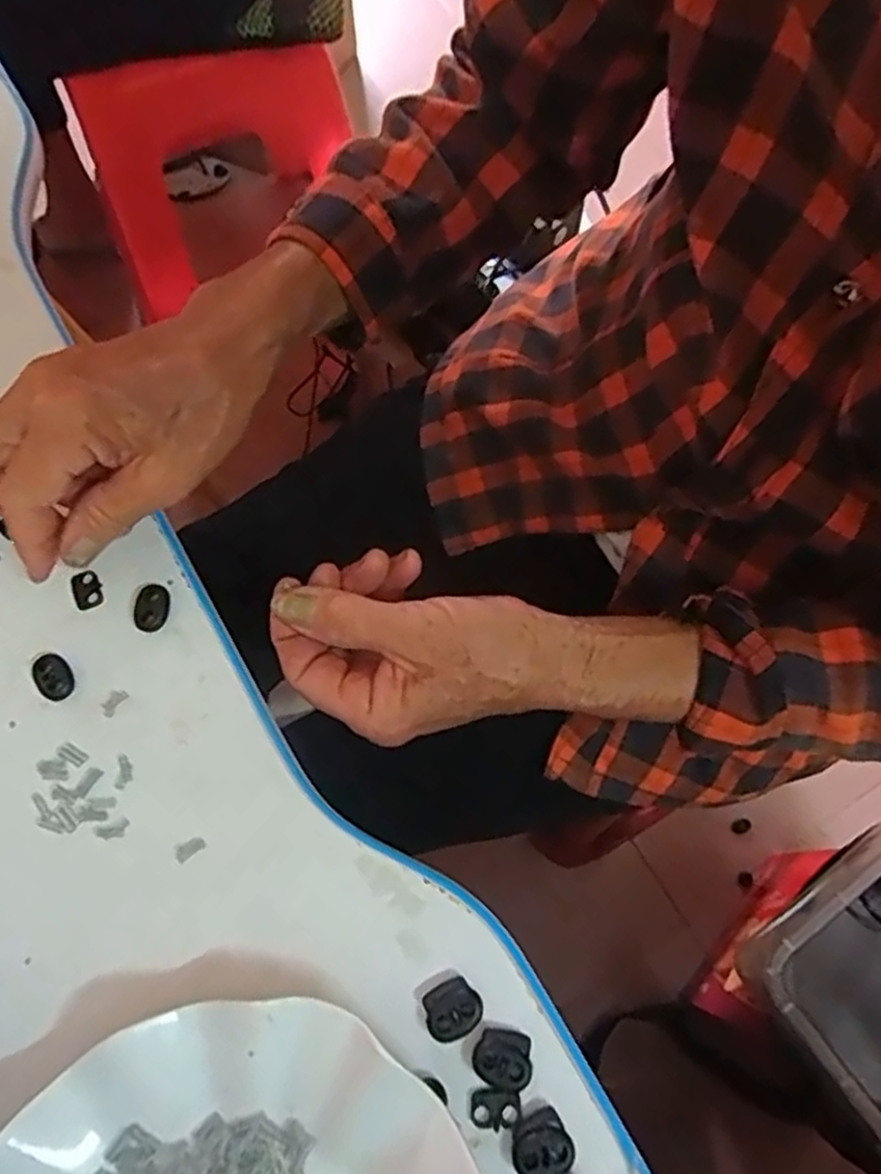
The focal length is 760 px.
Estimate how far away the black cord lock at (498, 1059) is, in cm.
27.9
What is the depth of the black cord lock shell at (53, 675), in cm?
33.3
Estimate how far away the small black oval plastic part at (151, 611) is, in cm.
34.4
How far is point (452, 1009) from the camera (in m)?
0.282
